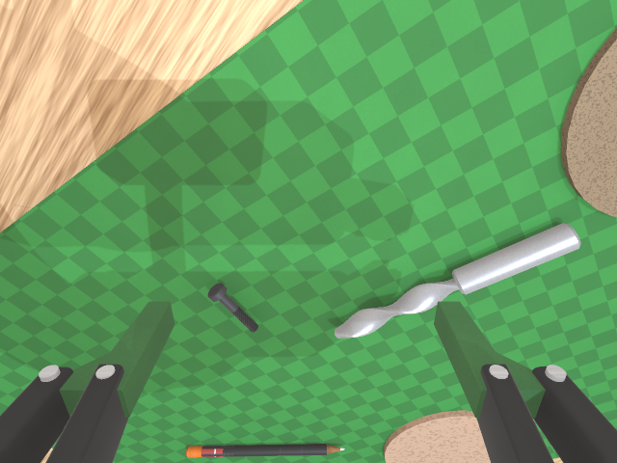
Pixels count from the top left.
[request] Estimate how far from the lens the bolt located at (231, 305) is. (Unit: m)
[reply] 0.192 m
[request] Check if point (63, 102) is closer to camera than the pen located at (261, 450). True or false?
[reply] True
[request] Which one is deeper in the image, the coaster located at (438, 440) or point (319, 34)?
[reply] The coaster located at (438, 440)
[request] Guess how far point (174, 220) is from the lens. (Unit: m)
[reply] 0.172 m
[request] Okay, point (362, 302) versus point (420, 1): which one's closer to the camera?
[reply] Point (420, 1)
